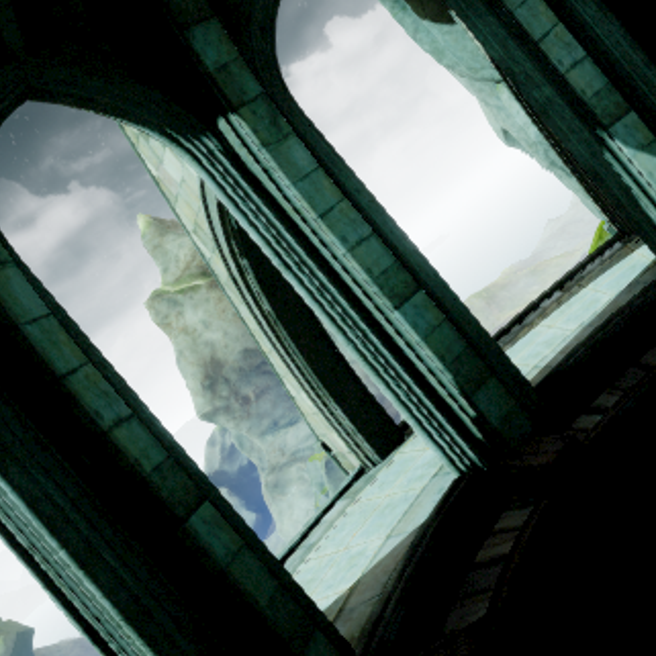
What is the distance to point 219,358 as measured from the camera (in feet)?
170

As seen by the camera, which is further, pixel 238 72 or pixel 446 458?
pixel 446 458

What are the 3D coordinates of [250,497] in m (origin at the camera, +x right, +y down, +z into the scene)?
(-7.18, 16.25, 67.10)

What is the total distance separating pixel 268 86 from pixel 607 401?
521 cm

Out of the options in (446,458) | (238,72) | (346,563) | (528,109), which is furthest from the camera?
(528,109)

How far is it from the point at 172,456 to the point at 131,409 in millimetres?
467

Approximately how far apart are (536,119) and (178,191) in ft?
18.0

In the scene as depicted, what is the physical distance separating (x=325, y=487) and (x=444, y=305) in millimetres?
36210

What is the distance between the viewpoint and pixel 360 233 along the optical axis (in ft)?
22.4

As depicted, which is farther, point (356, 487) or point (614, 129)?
point (356, 487)

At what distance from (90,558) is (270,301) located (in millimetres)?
5537

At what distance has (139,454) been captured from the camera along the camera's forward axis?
15.3ft

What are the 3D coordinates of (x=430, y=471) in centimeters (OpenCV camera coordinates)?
(130, 174, 818)

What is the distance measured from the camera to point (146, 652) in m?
4.32

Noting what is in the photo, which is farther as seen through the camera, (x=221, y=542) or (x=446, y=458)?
(x=446, y=458)

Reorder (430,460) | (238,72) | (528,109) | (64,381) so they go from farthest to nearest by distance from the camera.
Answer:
(528,109) > (430,460) > (238,72) > (64,381)

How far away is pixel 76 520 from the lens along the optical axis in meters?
4.37

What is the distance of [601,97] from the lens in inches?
266

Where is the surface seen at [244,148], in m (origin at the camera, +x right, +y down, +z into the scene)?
(-0.84, -1.87, 6.74)

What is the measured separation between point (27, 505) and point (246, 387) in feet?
158

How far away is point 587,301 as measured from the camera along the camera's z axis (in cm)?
915

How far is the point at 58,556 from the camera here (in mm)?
4363

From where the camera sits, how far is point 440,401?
7065mm
